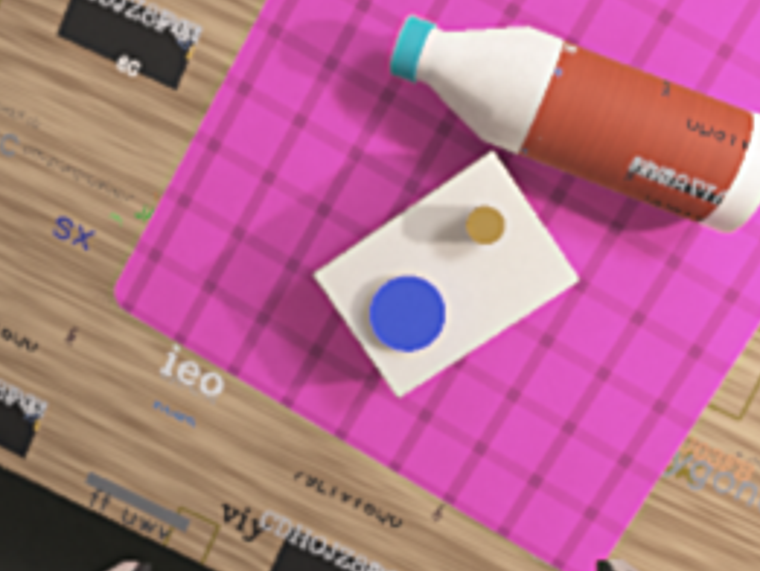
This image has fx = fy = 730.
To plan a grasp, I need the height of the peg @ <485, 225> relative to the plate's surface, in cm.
2.0

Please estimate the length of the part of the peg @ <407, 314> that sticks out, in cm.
0.6

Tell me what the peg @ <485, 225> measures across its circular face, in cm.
1.8

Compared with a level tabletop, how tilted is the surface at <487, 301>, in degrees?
0

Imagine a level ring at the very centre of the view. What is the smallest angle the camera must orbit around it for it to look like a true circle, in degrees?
10

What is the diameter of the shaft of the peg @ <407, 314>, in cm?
3.7

